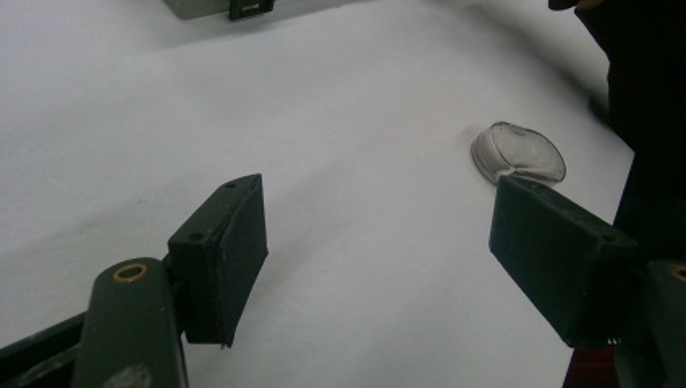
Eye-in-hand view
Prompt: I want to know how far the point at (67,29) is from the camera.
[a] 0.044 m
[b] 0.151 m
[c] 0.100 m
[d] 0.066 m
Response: [b] 0.151 m

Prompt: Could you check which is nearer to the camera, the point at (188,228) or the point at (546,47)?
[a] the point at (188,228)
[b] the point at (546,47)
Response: [a] the point at (188,228)

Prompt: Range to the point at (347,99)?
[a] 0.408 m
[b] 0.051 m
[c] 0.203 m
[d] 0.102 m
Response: [c] 0.203 m

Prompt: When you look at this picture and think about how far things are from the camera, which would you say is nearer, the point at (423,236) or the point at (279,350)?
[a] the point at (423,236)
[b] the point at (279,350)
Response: [b] the point at (279,350)

